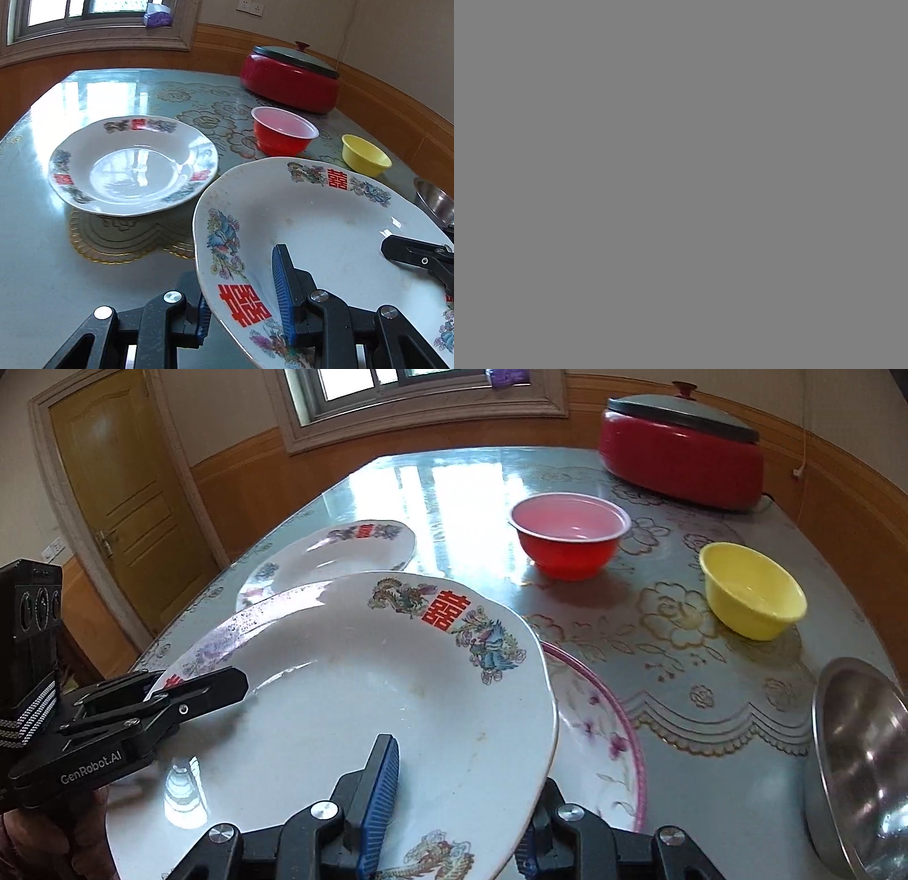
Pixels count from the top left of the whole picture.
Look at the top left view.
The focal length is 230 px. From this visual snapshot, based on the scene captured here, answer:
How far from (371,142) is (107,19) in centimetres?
153.0

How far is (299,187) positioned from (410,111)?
4.536 ft

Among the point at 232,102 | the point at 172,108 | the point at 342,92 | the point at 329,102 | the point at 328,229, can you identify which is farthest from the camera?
the point at 342,92

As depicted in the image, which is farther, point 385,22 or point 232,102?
point 385,22

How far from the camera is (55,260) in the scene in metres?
0.164

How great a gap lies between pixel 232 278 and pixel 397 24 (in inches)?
68.54

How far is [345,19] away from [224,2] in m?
0.936

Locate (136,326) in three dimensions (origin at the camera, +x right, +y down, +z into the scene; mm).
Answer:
(-33, 49, 67)

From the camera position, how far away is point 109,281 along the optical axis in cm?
16.7

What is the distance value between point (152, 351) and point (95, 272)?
0.151m

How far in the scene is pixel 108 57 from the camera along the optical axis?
3.654 ft

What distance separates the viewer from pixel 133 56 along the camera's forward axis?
116.4 cm

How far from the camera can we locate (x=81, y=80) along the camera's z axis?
560mm

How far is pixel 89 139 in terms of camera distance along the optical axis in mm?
270

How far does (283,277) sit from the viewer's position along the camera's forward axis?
0.090 meters

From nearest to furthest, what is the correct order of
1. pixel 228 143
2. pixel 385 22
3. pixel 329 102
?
pixel 228 143 → pixel 329 102 → pixel 385 22

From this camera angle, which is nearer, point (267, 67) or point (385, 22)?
point (267, 67)

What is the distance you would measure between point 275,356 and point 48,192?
287mm

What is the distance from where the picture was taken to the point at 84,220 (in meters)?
0.207

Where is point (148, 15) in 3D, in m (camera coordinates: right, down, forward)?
(-0.471, -0.964, 1.027)

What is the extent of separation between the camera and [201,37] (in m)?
1.201

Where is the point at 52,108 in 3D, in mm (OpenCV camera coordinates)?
(-391, -168, 392)

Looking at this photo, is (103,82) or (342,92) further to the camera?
(342,92)
